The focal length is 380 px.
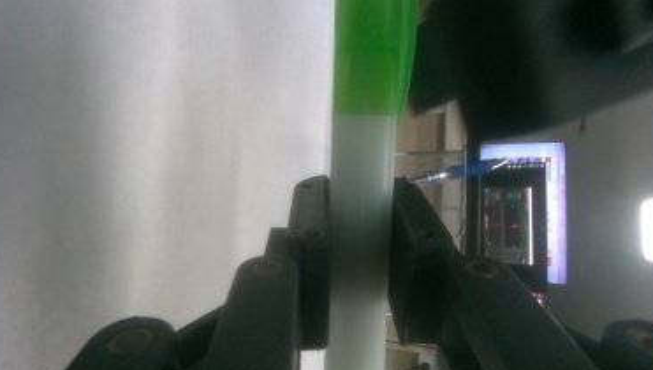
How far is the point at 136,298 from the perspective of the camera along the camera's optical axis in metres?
0.124

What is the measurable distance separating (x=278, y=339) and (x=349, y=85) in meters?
0.048

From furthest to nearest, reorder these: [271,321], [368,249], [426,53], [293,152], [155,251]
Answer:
[293,152] → [155,251] → [426,53] → [368,249] → [271,321]

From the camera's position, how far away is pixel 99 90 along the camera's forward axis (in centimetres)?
11.0

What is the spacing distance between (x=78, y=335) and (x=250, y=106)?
0.396ft

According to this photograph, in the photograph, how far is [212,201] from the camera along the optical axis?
0.528ft

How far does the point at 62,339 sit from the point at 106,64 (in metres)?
0.078

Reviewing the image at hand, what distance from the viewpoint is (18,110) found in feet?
0.295

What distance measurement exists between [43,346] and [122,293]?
25mm

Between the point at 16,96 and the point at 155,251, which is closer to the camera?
the point at 16,96

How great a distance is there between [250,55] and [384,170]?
0.438 feet

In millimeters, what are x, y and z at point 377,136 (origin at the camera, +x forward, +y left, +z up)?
(78, -10, 10)

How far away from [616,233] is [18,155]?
211.9cm

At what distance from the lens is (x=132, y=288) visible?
0.123 meters

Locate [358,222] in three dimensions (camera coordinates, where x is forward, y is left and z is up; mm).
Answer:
(82, -7, -8)

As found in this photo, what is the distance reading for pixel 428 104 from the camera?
0.115m

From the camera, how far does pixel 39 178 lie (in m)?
0.095

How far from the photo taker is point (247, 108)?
18.6cm

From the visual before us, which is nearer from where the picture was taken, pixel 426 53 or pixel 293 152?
pixel 426 53

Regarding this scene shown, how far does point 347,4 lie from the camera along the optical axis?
0.236 ft

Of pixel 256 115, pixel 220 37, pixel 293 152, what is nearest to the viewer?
pixel 220 37

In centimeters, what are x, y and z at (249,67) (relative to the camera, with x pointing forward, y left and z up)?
(18.7, 3.8, 5.8)
